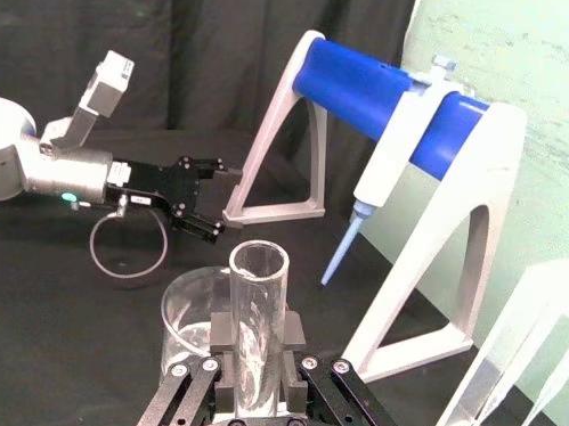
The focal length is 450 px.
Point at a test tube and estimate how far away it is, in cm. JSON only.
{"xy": [257, 330], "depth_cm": 13.3}
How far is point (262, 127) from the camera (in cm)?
60.7
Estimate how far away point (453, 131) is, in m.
0.37
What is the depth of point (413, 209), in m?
0.96
